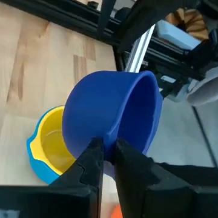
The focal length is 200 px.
Q1. Tell me how far into the scene the yellow measuring cup at column 51, row 140 sits, measured from the camera. A rough figure will do.
A1. Approx. 9 in.

Q2. From this vantage point, how far off is the surface at column 196, row 89? A rough figure will do.
A2. Approx. 44 in.

Q3. For this image, determine the depth of the surface at column 117, row 37. A rough figure will do.
A3. Approx. 16 in.

Q4. Ranking the surface at column 190, row 31 and the surface at column 59, row 16 by distance from the camera, which comes out farther?
A4. The surface at column 190, row 31.

Q5. Depth check: is the surface at column 211, row 76 in front of the surface at column 74, row 11 from the camera's point of view? Yes or no?
A5. No.

Q6. Give me the depth of the surface at column 71, row 39. A rough figure will do.
A6. Approx. 14 in.

